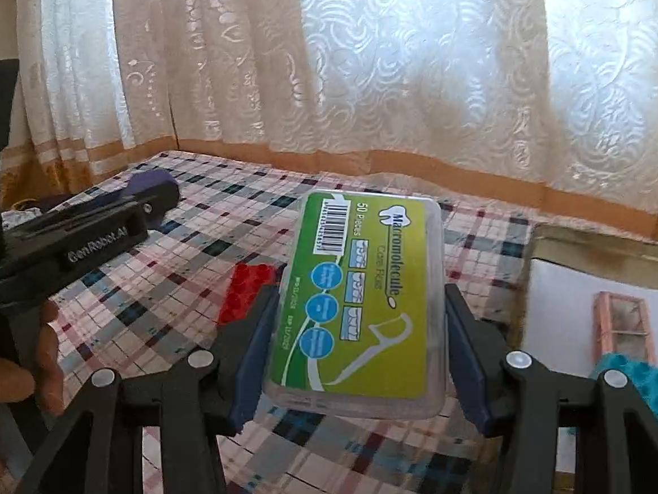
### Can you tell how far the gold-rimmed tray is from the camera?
214 mm

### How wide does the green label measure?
42 mm

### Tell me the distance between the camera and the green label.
100 mm

